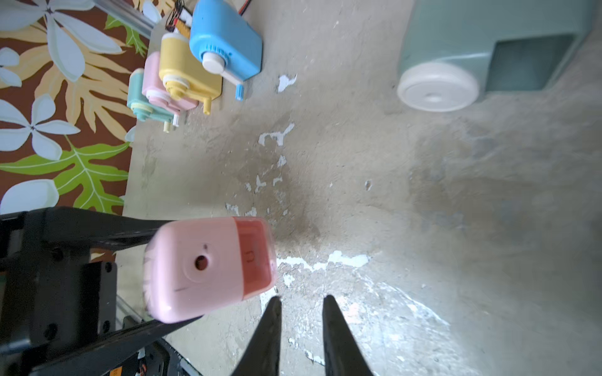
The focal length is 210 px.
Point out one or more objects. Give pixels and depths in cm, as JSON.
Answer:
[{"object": "green sharpener", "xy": [489, 48], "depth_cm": 10.9}, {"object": "translucent reddish tray", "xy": [255, 257], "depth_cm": 15.2}]

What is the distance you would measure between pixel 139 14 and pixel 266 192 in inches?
29.77

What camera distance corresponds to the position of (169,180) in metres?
0.436

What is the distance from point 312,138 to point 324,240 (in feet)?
0.343

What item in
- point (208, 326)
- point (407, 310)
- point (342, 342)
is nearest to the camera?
point (342, 342)

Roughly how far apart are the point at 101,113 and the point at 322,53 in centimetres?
67.7

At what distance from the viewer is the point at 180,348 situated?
339 mm

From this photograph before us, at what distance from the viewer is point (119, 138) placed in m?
0.622

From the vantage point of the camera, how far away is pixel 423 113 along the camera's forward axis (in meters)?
0.175

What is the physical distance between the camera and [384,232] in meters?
0.181

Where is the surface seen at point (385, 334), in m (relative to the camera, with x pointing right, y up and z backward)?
(0.070, -0.111, -0.171)

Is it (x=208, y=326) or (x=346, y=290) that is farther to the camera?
(x=208, y=326)

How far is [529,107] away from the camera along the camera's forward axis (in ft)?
0.454

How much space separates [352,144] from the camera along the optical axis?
0.208 m

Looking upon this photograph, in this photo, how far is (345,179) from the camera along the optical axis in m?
0.208

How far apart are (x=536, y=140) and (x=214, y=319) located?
1.233ft

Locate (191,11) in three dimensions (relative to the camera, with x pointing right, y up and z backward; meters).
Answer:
(-0.244, 0.373, -0.478)

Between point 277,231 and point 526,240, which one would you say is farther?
point 277,231
